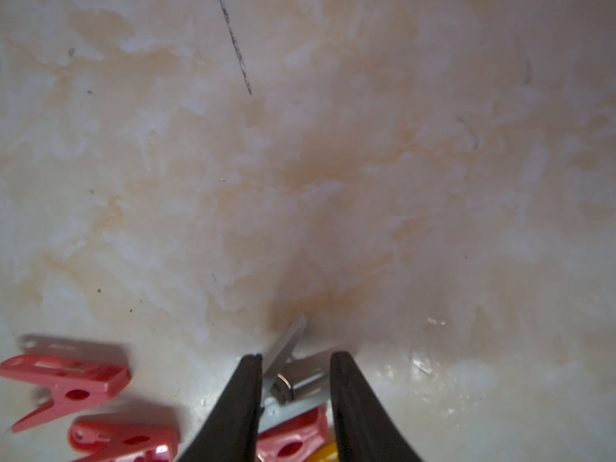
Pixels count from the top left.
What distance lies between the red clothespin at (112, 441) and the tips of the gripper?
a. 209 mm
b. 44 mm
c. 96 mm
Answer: c.
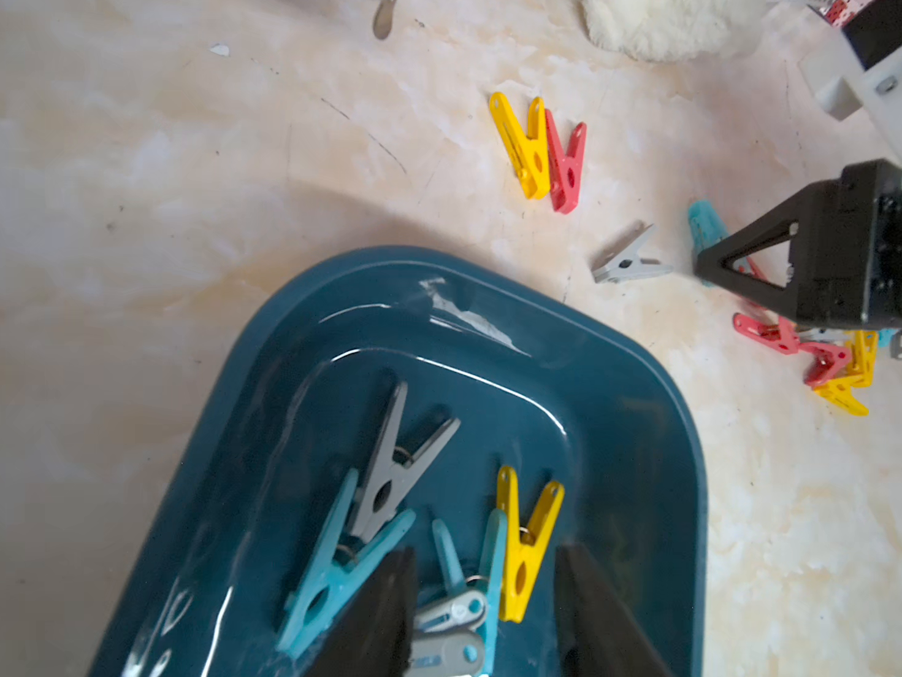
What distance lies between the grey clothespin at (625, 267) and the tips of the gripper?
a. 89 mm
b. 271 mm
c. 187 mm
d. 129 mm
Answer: c.
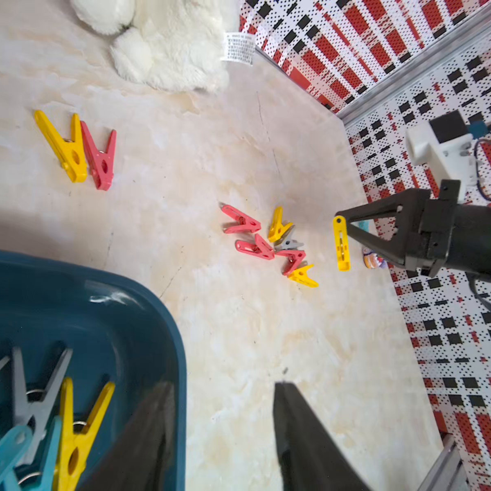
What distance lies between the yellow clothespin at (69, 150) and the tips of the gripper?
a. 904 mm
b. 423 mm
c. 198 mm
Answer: c.
